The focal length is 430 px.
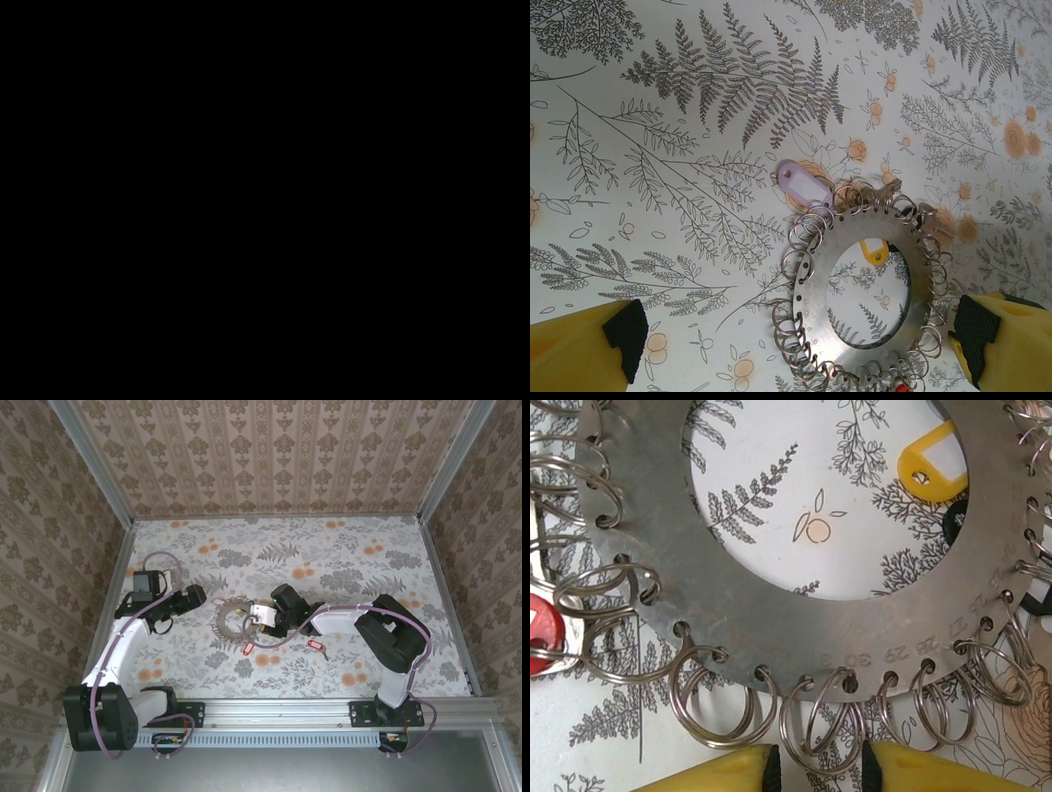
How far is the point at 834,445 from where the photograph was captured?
13.2cm

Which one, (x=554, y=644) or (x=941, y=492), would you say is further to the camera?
(x=941, y=492)

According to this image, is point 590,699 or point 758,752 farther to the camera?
point 590,699

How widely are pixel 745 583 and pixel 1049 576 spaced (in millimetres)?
95

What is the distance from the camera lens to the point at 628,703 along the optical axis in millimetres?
104

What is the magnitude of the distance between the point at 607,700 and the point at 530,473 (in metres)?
0.061

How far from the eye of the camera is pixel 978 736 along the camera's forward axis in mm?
118

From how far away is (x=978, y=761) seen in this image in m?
0.116

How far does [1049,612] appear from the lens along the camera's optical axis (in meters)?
0.129

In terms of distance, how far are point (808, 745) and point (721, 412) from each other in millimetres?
97

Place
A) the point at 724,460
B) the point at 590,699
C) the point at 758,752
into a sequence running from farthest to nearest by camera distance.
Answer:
the point at 724,460, the point at 590,699, the point at 758,752

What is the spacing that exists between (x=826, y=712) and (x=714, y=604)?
4.1 cm

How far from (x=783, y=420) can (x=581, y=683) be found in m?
0.092

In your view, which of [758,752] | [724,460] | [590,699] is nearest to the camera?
[758,752]

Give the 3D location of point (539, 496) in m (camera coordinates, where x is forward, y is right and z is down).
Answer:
(0.111, -0.063, -0.025)

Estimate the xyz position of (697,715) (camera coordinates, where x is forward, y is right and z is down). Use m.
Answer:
(0.106, -0.023, 0.029)

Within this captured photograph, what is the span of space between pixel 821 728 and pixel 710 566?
2.02 inches

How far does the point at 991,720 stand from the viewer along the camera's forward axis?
0.119 metres

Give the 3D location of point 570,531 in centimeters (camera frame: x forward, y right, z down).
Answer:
(11.0, -5.5, -1.6)

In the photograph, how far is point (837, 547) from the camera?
0.124 meters

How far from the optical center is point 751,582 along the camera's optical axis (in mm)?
116

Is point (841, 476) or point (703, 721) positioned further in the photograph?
point (841, 476)

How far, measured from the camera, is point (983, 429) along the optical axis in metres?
0.140
